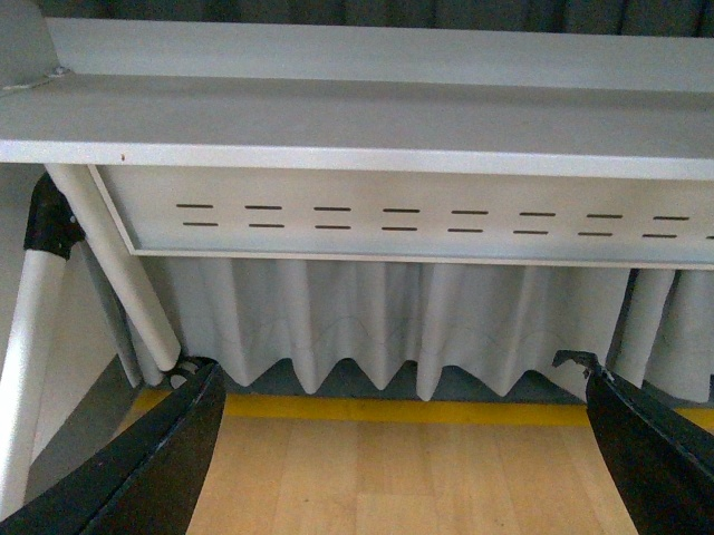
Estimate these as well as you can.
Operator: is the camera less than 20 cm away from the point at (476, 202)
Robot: No
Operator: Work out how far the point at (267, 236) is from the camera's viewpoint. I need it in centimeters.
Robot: 58.5 cm
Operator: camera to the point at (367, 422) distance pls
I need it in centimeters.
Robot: 79.5 cm
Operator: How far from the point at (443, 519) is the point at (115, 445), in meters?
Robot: 0.687 m
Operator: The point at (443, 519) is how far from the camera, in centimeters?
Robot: 64.9 cm
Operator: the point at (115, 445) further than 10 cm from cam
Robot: No
